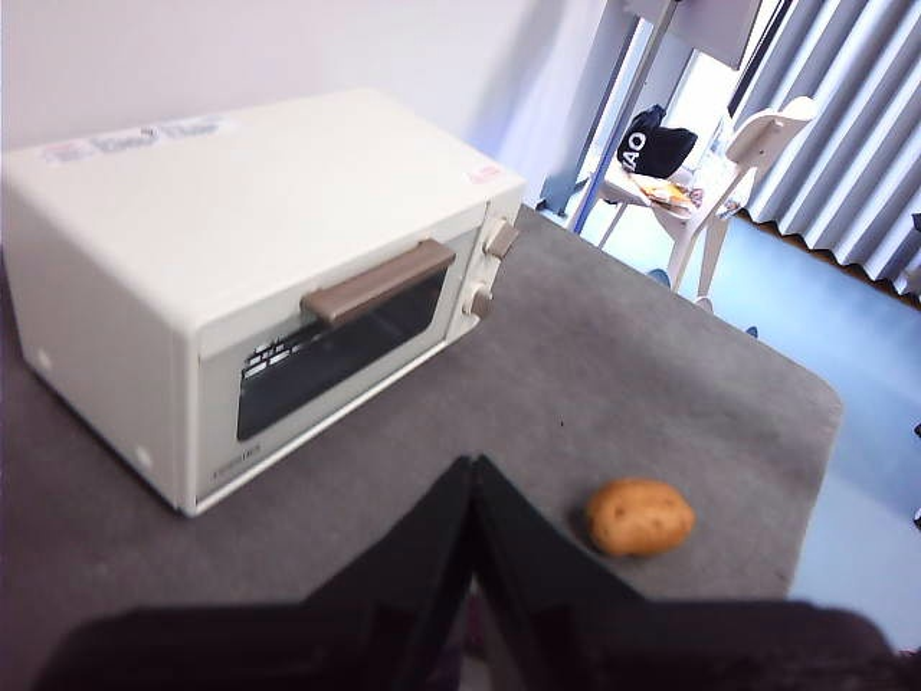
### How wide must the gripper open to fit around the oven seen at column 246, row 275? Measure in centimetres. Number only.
28.0

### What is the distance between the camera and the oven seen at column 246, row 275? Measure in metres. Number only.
0.393

